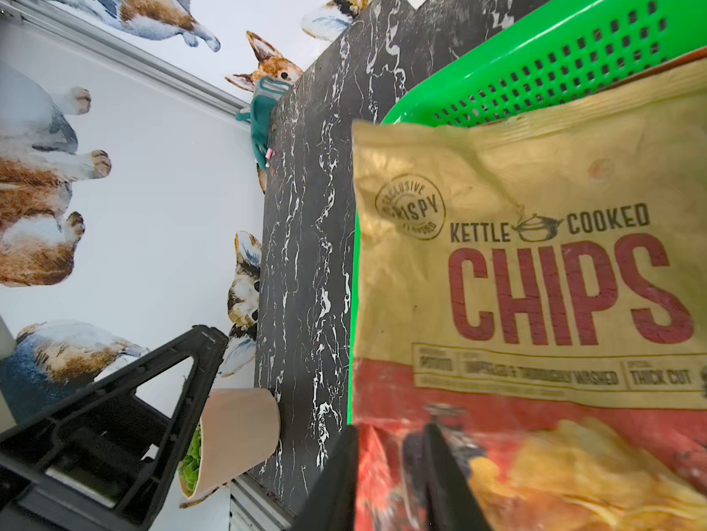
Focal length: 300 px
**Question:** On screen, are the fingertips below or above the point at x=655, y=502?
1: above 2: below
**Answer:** 1

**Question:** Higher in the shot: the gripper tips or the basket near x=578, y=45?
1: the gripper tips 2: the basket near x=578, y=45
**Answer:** 2

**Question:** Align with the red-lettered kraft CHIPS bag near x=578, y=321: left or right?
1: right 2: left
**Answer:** 1

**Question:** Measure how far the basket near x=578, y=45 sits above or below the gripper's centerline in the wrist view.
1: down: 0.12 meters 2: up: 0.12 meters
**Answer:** 2

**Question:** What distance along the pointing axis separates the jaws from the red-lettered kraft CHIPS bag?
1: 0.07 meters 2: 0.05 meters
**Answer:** 1

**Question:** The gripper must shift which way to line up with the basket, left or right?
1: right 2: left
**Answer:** 1

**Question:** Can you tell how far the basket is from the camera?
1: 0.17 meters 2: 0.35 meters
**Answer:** 1

